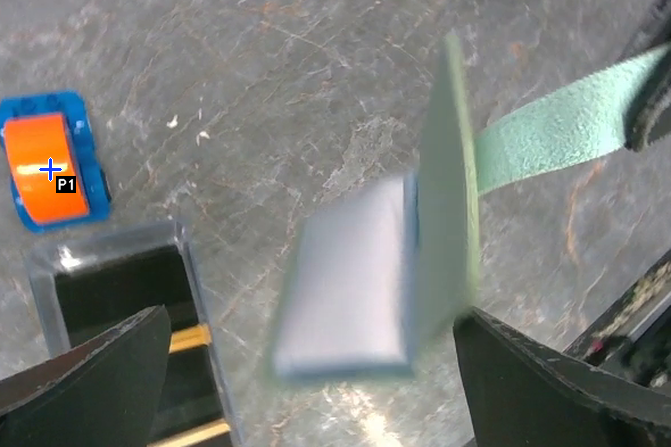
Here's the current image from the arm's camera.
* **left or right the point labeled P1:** left
